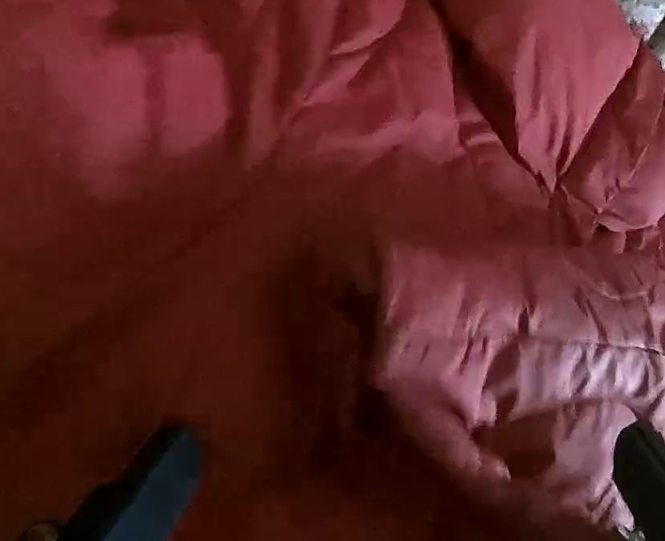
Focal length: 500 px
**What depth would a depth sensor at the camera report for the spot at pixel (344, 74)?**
0.160 m.

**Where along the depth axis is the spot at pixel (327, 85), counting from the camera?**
0.155 m.

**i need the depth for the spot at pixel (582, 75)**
0.219 m.

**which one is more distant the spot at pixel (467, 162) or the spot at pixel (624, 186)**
The spot at pixel (624, 186).

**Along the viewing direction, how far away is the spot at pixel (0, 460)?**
0.095 m.

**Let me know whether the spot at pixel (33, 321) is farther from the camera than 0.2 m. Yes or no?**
No.

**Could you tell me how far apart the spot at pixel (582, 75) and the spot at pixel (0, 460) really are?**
0.284 m.

